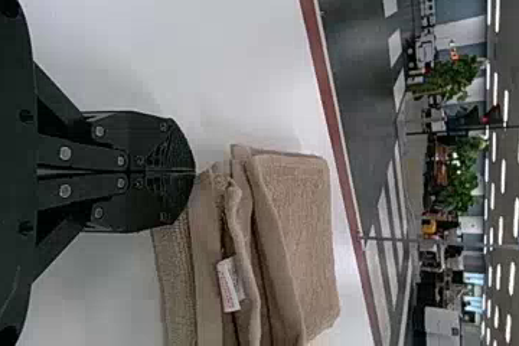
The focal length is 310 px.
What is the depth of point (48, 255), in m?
0.121
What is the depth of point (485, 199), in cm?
800.4
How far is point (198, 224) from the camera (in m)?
0.214
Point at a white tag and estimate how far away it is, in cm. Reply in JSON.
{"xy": [231, 284], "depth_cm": 21.3}
